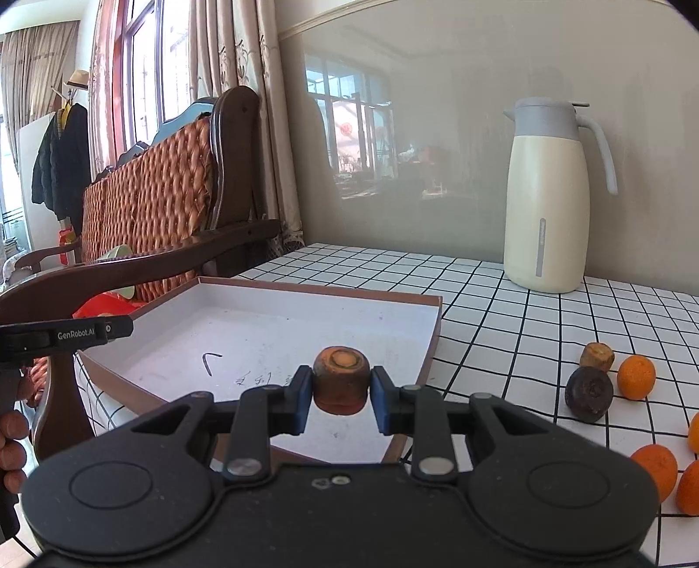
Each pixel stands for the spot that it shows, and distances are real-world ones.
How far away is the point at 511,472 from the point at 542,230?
409mm

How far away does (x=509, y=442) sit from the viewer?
2.38 inches

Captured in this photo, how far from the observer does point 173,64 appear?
1102 millimetres

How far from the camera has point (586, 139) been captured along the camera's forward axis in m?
0.371

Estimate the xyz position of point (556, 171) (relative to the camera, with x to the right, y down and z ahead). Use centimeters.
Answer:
(27.9, -16.3, 33.3)

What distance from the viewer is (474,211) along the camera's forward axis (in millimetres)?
549

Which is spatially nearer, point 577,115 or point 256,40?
point 577,115

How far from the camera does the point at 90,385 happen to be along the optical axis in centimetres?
28.0

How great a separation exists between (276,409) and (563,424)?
8.59 inches

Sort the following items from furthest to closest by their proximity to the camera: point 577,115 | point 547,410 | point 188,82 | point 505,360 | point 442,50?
point 188,82 > point 442,50 > point 577,115 > point 505,360 > point 547,410

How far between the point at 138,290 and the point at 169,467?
39.96 inches

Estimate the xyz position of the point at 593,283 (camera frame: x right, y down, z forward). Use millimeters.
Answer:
(395, -20, 402)

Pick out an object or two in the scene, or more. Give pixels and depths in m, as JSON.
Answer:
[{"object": "brown-orange carrot stub", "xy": [341, 382], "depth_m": 0.132}, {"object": "brown stub", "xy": [596, 356], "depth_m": 0.219}, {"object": "table", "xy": [503, 315], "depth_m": 0.357}, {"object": "dark round fruit", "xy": [589, 393], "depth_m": 0.181}, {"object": "cream thermos jug", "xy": [546, 197], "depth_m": 0.352}]

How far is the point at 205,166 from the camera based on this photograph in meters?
0.643

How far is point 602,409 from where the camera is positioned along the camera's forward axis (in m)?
0.172

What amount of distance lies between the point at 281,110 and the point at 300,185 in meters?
0.194

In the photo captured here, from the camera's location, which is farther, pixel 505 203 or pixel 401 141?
pixel 401 141

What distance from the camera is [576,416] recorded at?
191mm
